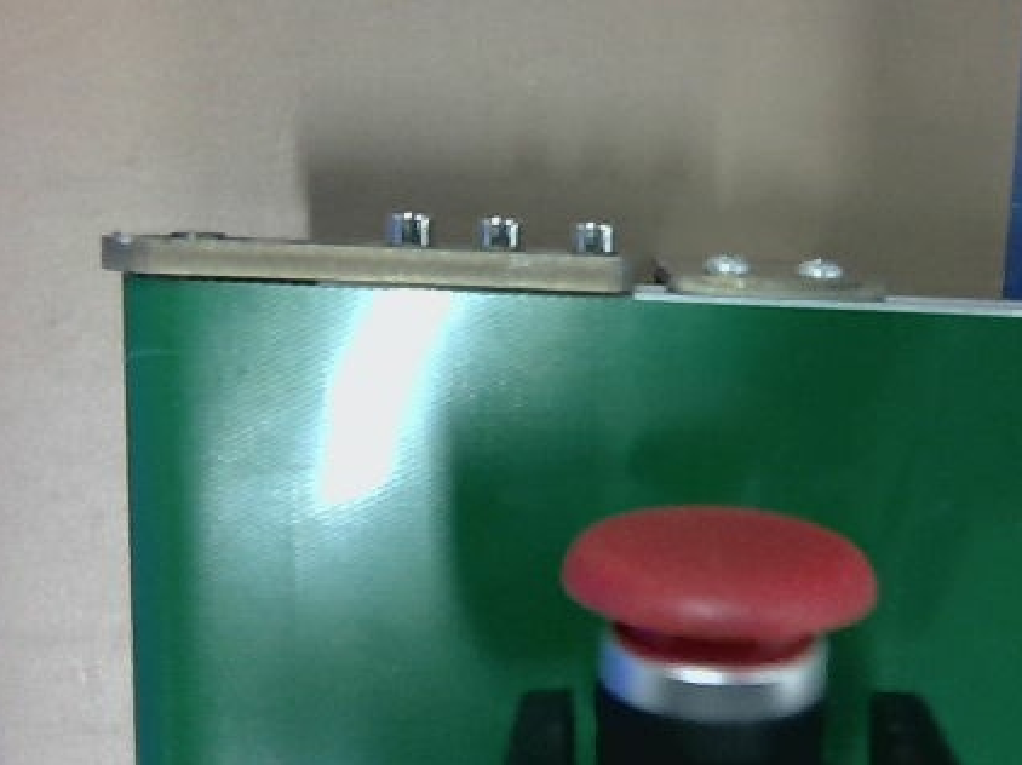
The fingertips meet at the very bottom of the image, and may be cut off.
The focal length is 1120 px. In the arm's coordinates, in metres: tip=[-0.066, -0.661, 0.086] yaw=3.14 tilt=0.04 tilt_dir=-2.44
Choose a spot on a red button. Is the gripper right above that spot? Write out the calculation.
Red button: pixel (718, 604)
Spot straight below the gripper: (737, 755)
Offset right in the image ≈ -0.004 m
Offset up in the image ≈ 0.028 m
Image right, in the arm's axes = (cos(yaw), sin(yaw)) = (cos(3.14), sin(3.14)) = (-1.000, 0.002)
Image up, in the arm's axes = (-sin(yaw), cos(yaw)) = (-0.002, -1.000)
Move = offset right × image right + offset up × image up = -0.004 × (-1.000, 0.002) + 0.028 × (-0.002, -1.000) = (0.004, -0.028) m
New position = tip + move = (-0.066, -0.661) + (0.004, -0.028) = (-0.062, -0.689) m
Distance to move = √(0.004² + (-0.028)²) = 0.028 m
Lined up (within 0.02 m)? 0.028 ≥ 0.02, so no
